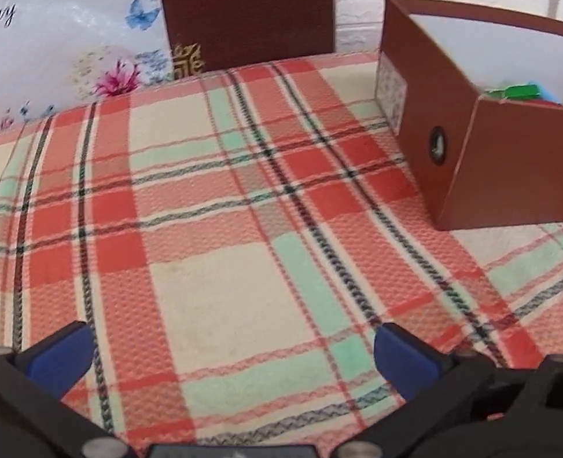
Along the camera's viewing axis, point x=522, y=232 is 0.27m out.
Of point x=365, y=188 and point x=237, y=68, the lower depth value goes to point x=365, y=188.
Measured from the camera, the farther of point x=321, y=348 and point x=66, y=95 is point x=66, y=95.
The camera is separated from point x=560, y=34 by 0.34m.
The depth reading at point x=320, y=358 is 0.21m.
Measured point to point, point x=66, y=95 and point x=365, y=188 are 0.33m apart.
